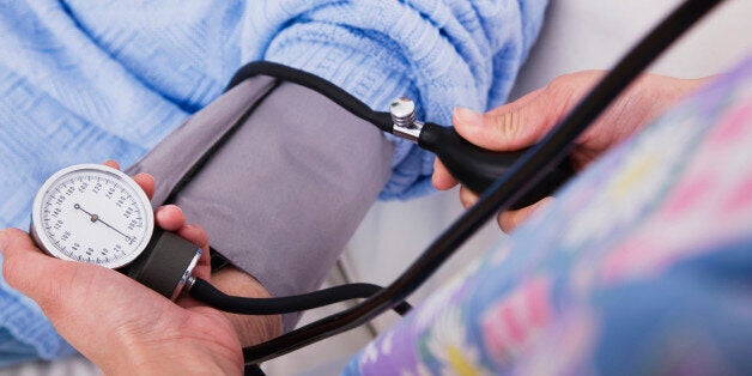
Prompt: What's the distance to pixel (174, 84) from the camera position, in m?
Response: 0.667

Prompt: What's the depth to the black rubber bulb @ (485, 164), in m?
Response: 0.489

Prompt: Where along the depth axis is pixel (393, 32), counting from the camera, in m?
Response: 0.572

Prompt: How far is pixel (665, 216) to the gauge needle @ (98, 219), in m?
Response: 0.297

Prompt: From where the camera sits, does the black rubber tube @ (285, 302) lie nearer than the blood pressure cuff @ (273, 179)? Answer yes or no.
Response: Yes.

